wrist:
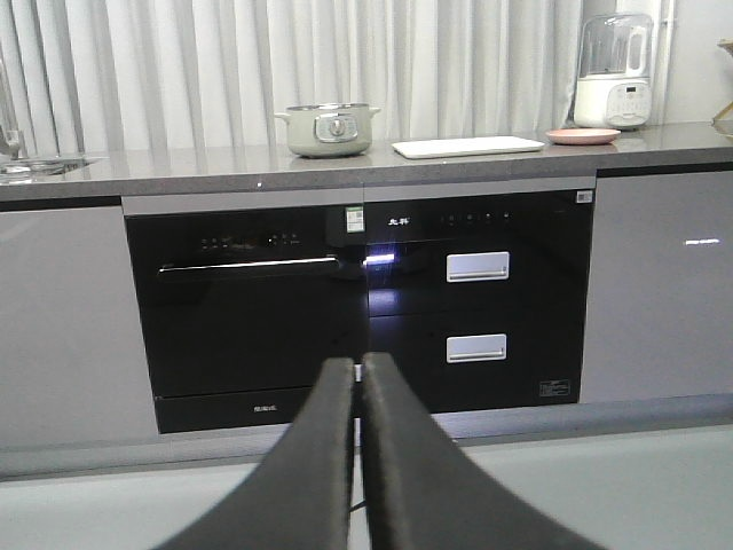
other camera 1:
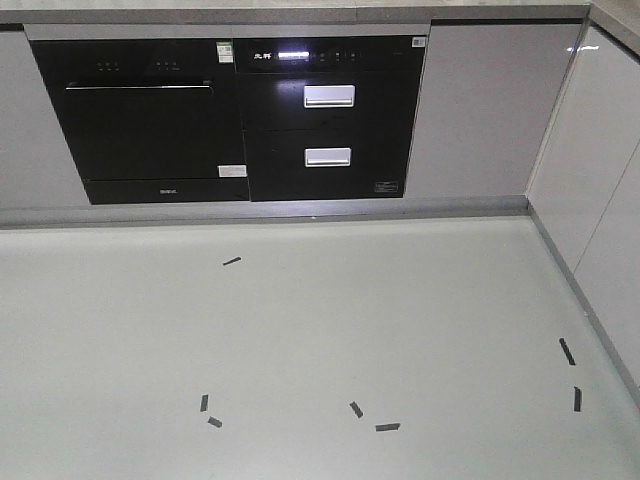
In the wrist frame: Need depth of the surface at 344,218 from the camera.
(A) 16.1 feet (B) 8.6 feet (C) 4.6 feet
(C)

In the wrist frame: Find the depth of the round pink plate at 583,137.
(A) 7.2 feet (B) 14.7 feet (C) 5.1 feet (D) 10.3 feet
(C)

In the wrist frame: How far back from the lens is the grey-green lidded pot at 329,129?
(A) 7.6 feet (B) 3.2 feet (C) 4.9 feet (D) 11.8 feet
(C)

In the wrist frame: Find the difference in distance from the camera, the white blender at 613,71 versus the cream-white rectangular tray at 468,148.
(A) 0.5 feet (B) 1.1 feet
(B)

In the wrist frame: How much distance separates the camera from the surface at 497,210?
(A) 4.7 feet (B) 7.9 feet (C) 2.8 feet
(A)

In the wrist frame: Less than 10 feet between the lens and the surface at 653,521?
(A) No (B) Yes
(B)

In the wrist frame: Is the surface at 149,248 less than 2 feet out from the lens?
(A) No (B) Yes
(A)

